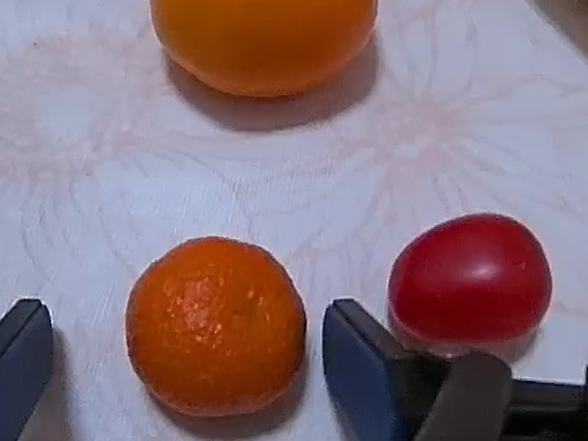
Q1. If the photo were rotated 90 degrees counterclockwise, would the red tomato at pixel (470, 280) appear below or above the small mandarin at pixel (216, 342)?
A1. Above.

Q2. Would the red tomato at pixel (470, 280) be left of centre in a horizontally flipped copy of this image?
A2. Yes.

